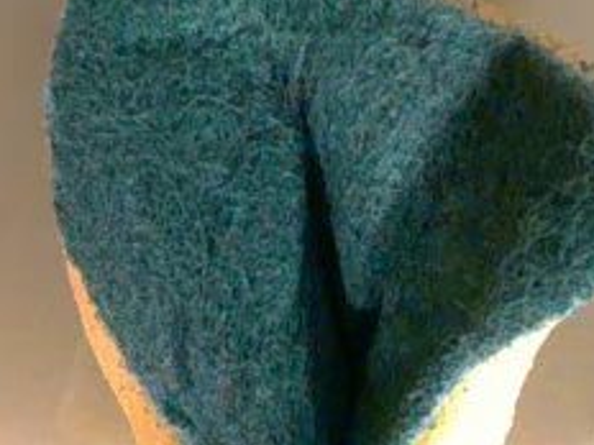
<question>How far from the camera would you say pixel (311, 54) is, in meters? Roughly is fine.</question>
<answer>0.09 meters.</answer>
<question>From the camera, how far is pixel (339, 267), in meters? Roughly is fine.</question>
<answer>0.09 meters.</answer>
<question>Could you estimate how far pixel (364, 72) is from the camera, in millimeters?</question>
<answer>90 millimeters.</answer>
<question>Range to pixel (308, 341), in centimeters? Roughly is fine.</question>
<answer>9 centimeters.</answer>
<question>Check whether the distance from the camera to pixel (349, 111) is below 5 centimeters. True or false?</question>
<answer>False.</answer>
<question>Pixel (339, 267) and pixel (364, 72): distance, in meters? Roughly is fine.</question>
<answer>0.02 meters.</answer>
